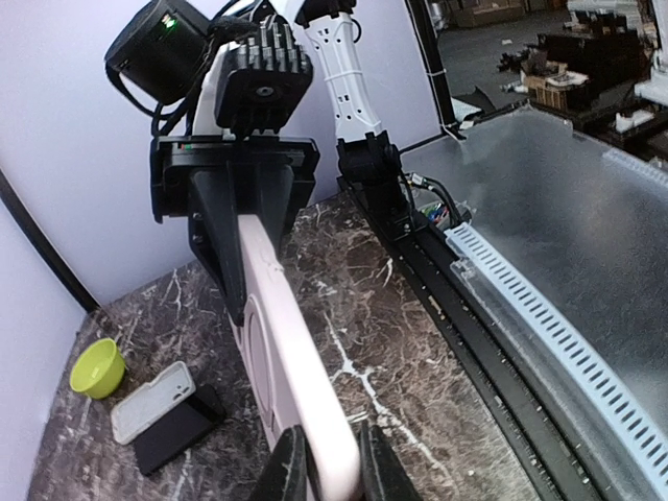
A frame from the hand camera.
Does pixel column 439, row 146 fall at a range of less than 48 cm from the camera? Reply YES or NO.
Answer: NO
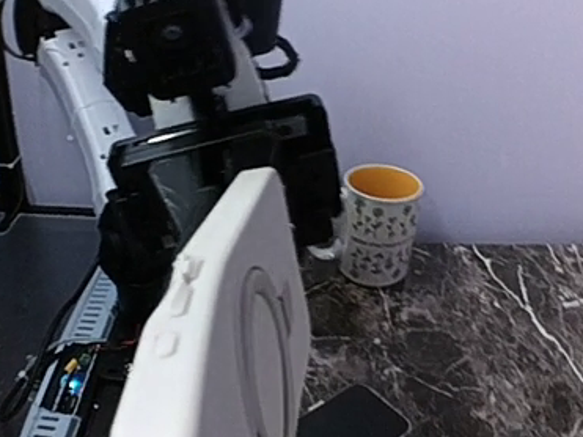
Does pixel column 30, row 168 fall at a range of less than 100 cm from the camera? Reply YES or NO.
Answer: YES
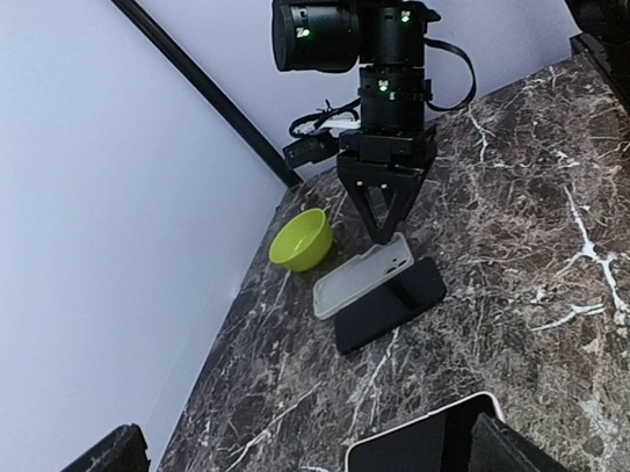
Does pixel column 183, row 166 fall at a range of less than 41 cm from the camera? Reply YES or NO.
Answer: NO
